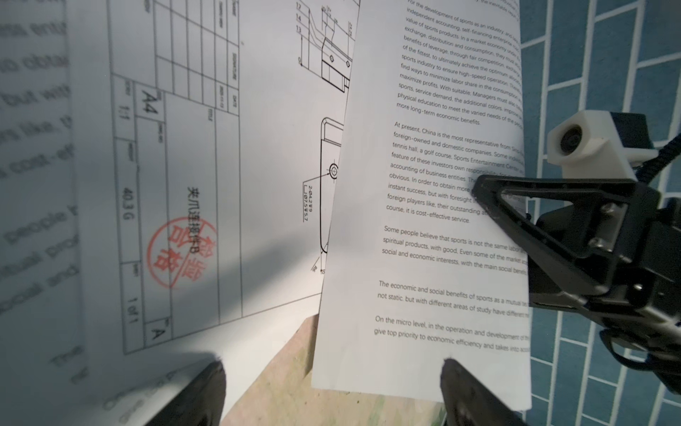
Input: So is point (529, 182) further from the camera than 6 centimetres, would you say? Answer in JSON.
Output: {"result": true}
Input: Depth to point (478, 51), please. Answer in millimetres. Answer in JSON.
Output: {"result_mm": 182}
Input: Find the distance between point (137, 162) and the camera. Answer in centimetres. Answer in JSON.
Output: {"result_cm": 7.3}
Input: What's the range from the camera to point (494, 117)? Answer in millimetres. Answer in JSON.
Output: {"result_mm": 175}
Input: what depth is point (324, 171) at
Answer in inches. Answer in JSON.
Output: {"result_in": 5.4}
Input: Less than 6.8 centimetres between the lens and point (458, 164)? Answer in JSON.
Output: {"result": false}
